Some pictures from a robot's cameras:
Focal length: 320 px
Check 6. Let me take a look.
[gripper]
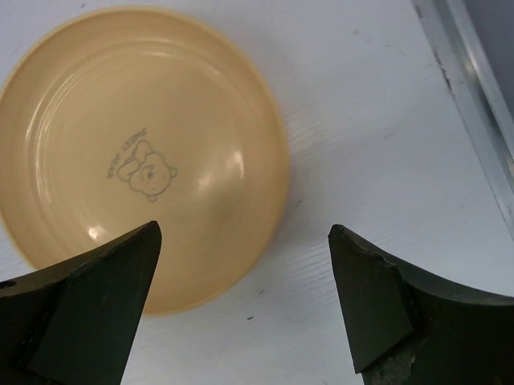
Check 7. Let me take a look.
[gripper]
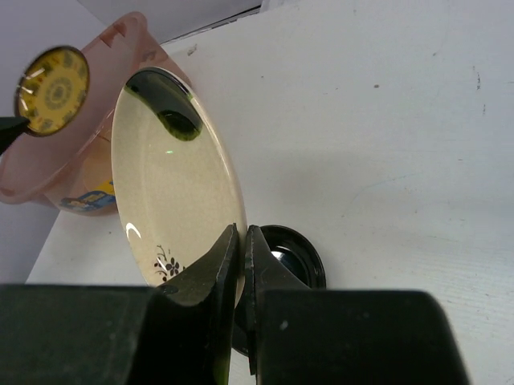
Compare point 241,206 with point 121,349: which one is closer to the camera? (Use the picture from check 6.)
Point 121,349 sits closer.
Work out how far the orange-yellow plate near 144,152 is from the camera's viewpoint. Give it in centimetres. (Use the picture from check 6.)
Roughly 22.8cm from the viewpoint.
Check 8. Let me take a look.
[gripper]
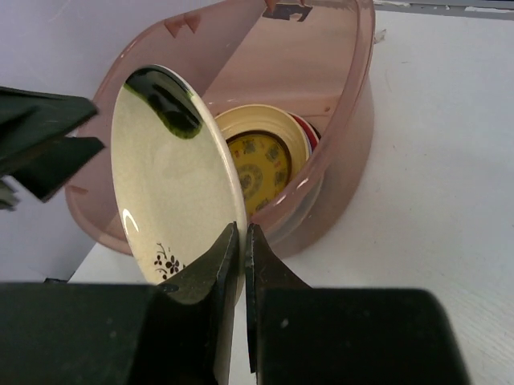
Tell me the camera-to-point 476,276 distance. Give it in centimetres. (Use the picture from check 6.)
About 22.0cm from the camera.
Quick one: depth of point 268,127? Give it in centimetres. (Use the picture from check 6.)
Looks like 21.0cm.
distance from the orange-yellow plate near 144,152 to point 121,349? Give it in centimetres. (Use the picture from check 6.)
Roughly 15.0cm.
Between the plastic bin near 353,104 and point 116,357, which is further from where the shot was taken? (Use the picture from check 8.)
The plastic bin near 353,104 is farther.
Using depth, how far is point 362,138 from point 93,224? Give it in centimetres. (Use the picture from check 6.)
That's roughly 20.6cm.
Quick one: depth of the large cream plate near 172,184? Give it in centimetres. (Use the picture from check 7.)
Maybe 20.2cm.
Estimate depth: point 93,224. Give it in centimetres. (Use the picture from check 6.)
Close to 23.5cm.
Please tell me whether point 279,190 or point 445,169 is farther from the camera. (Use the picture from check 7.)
Point 279,190 is further.
